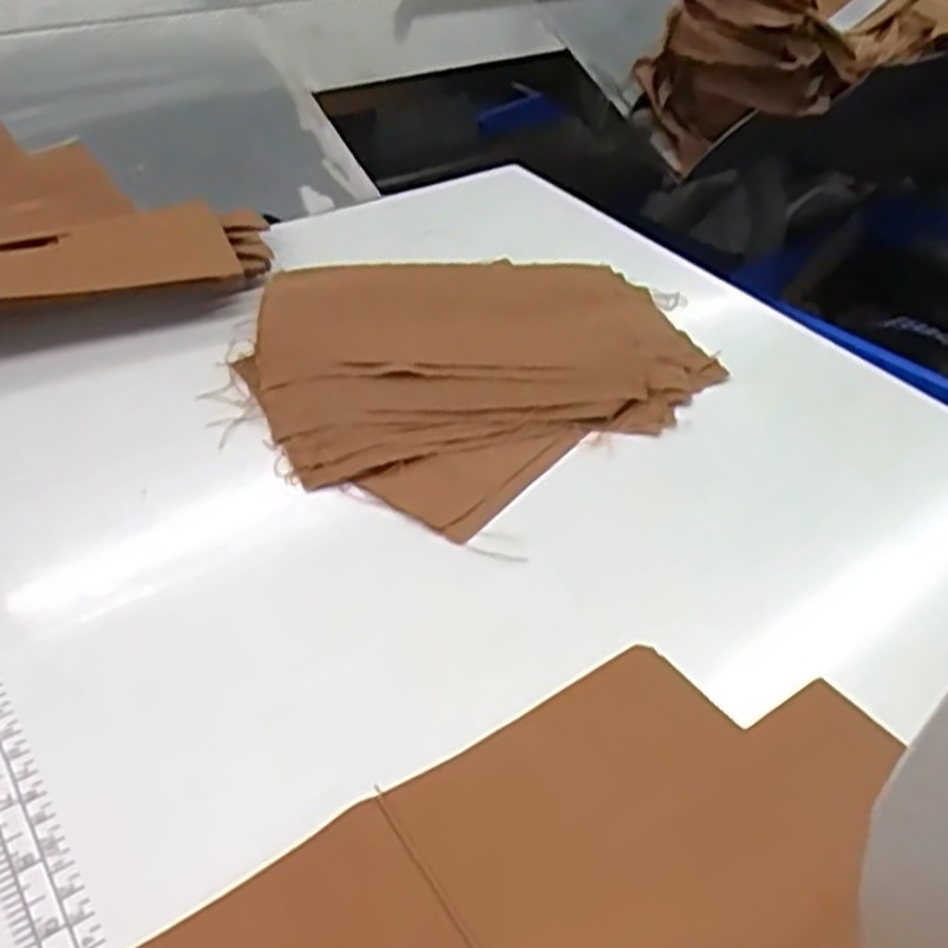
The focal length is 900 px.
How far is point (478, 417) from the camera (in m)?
0.503
